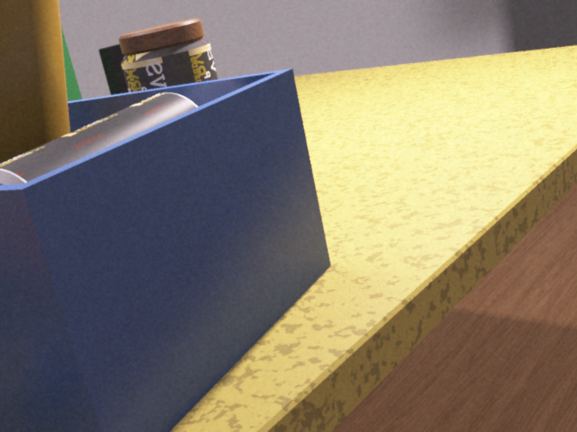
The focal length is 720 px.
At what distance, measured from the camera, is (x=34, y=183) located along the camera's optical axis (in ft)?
0.785

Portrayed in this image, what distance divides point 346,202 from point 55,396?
1.033 ft

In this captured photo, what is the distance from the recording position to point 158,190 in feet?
0.966

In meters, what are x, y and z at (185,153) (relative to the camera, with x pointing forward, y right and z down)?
(0.311, -0.045, -0.027)

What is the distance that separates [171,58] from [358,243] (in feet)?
0.640

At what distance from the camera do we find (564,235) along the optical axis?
233.1 cm

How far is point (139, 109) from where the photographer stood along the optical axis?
14.66 inches

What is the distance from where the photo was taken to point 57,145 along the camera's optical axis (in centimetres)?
32.4

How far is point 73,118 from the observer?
0.477 m

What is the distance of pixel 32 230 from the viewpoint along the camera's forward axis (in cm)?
23.9

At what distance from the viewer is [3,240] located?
0.814 feet

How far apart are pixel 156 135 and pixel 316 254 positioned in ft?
0.499

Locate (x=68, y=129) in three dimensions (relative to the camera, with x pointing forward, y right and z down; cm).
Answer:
(40.7, -12.7, -5.0)

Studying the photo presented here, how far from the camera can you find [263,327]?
364 mm

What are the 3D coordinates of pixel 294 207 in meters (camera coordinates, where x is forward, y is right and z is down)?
(0.395, 0.003, -0.004)

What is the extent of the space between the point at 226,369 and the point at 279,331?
41mm
